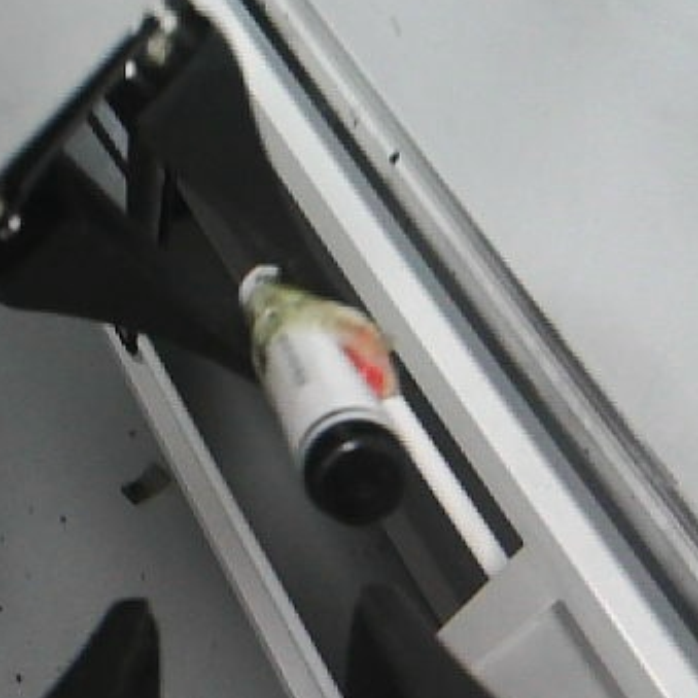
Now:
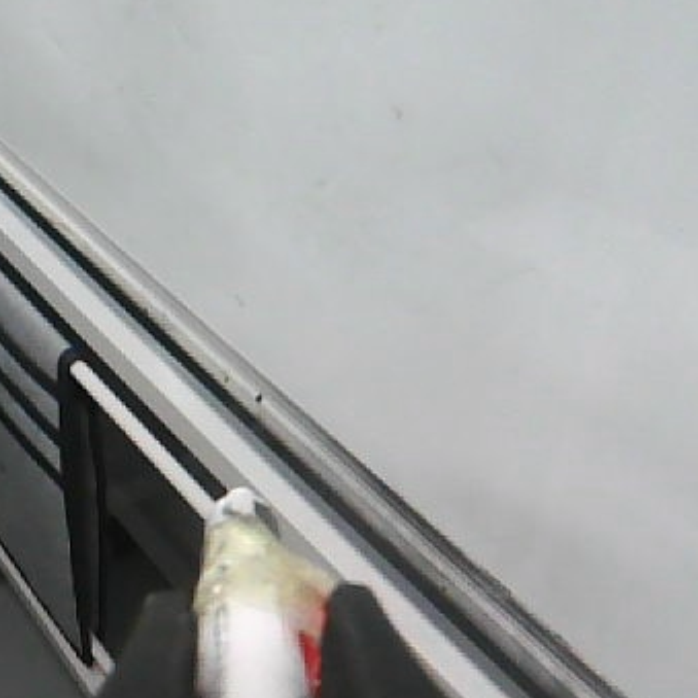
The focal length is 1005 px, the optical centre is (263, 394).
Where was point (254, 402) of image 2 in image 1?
[386, 162]
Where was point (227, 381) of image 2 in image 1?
[355, 126]
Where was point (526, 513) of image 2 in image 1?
out of view
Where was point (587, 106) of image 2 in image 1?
out of view
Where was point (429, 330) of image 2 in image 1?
[675, 142]
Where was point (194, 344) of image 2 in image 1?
[321, 68]
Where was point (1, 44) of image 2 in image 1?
out of view
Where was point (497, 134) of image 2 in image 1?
out of view
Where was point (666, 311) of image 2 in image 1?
out of view
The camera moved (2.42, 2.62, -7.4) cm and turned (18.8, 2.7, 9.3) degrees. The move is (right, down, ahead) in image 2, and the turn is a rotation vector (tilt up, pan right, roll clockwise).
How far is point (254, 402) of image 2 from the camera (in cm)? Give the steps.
In image 1: (386, 162)
Lens distortion: small
Without the rotation = (386, 162) rotated by (-18.8, -2.7, -9.3) degrees = (324, 482)
Disparity in y = 482 − 402 = 80 px
Pixels from centre = 482 − 394 = 88 px
Depth = (focal length × move down − pixels from centre × move ahead) ÷ disparity = (1005 × 2.62 − 88 × (-7.4)) ÷ 80 = (2633.1 − (-651.2)) ÷ 80 = 3284.3 ÷ 80 = 41.1 cm
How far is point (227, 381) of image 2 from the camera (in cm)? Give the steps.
In image 1: (355, 126)
Lens distortion: small
Without the rotation = (355, 126) rotated by (-18.8, -2.7, -9.3) degrees = (288, 454)
Disparity in y = 454 − 381 = 73 px
Pixels from centre = 454 − 394 = 60 px
Depth = (focal length × move down − pixels from centre × move ahead) ÷ disparity = (1005 × 2.62 − 60 × (-7.4)) ÷ 73 = (2633.1 − (-444)) ÷ 73 = 3077.1 ÷ 73 = 42.2 cm
